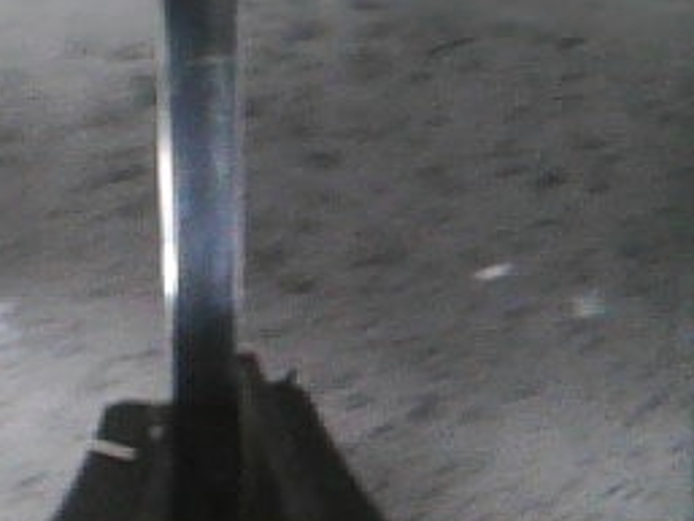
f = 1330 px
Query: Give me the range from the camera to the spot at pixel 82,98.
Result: ~17.0 cm.
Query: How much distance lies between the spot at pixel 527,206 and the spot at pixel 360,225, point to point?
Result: ~2.3 cm.
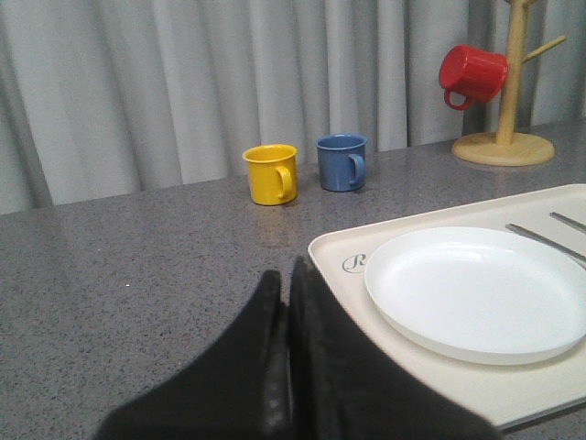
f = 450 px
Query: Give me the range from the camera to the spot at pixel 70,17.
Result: ~61.7 cm.
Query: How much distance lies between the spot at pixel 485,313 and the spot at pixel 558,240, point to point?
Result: ~15.9 cm.
